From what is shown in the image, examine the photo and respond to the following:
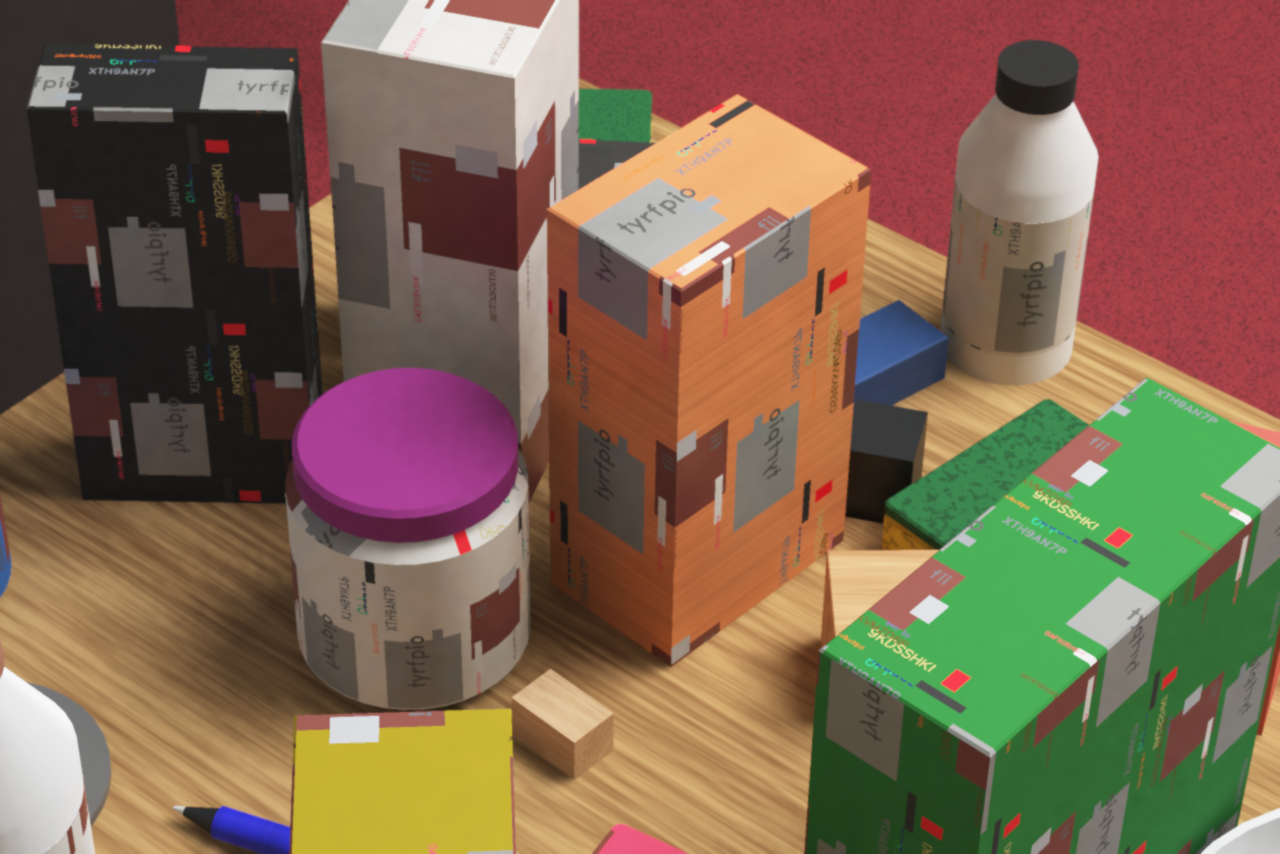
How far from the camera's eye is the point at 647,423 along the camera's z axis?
1.052 metres

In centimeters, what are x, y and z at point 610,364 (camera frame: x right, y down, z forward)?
(-1.0, -2.1, 105.1)

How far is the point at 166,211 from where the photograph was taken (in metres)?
1.086

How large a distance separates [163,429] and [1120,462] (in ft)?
1.310

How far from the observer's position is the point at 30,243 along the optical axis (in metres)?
1.573

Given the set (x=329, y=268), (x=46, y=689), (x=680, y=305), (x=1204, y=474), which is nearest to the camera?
(x=1204, y=474)

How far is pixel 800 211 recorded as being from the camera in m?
1.033

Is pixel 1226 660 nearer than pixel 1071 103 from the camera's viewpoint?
Yes

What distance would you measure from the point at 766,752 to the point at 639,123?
1.072 ft

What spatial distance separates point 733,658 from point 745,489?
0.218 ft

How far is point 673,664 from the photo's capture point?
1115 mm

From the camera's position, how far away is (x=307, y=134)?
238.5 centimetres

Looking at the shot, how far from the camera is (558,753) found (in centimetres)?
107.4

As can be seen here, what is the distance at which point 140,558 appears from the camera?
45.47 inches

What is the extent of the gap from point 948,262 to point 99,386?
33.1 centimetres

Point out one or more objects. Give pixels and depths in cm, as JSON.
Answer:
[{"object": "block", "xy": [882, 456], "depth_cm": 115.2}, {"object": "box", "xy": [452, 189], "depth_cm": 108.0}]

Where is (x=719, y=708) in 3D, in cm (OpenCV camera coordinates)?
(2.8, 9.9, 110.2)
